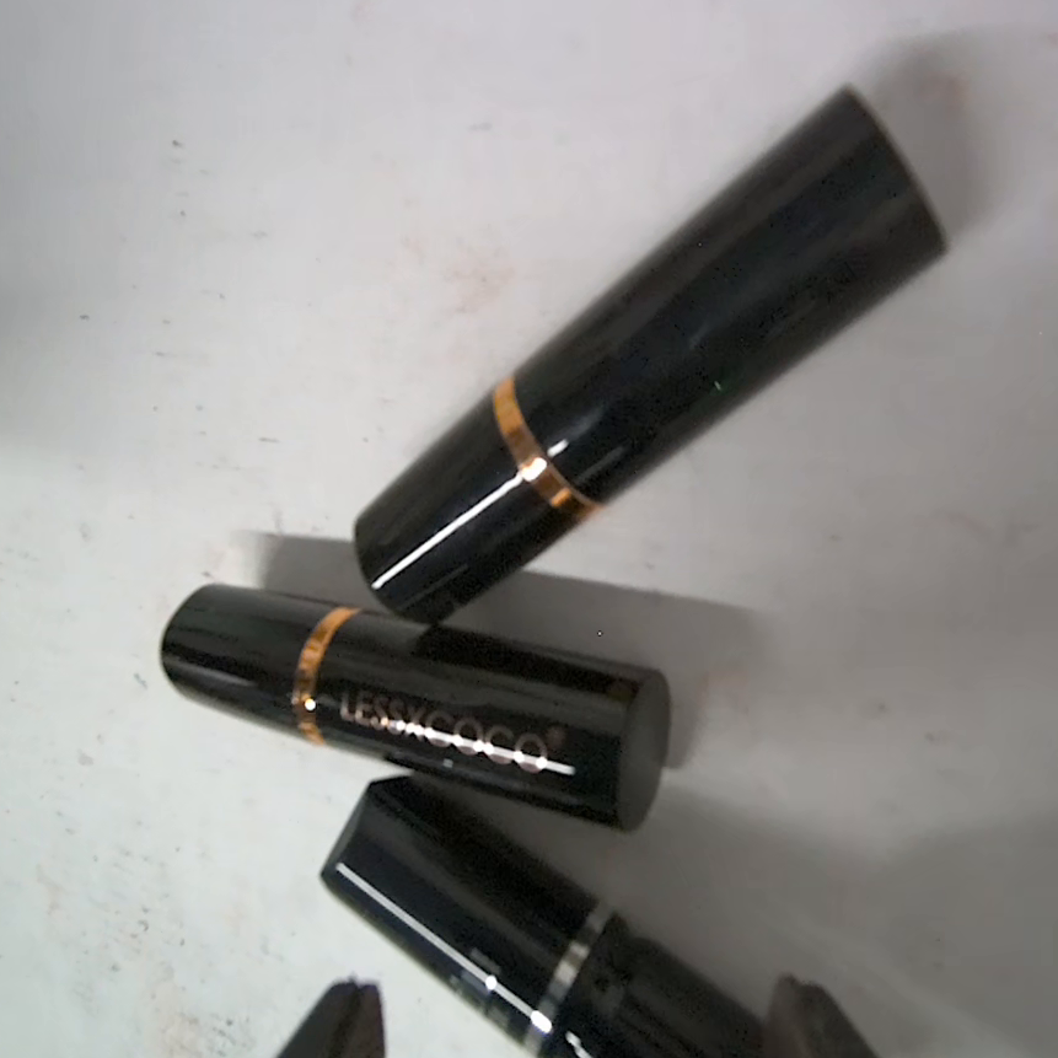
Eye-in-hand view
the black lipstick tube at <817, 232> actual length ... 7.8 cm
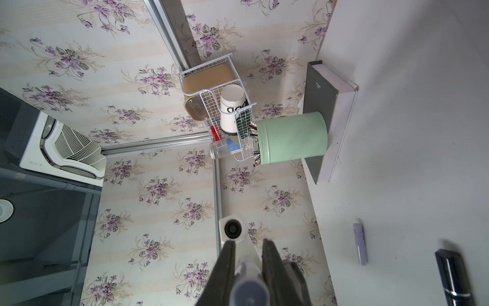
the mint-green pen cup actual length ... 15.7 cm
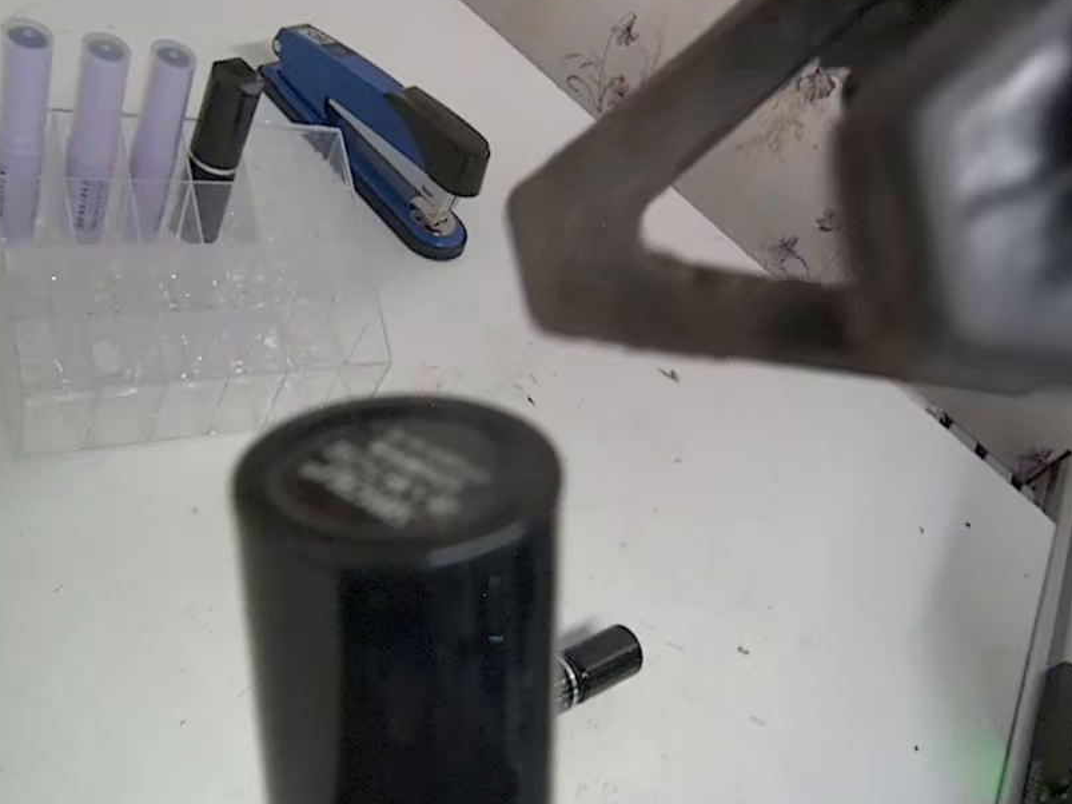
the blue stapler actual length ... 13.9 cm
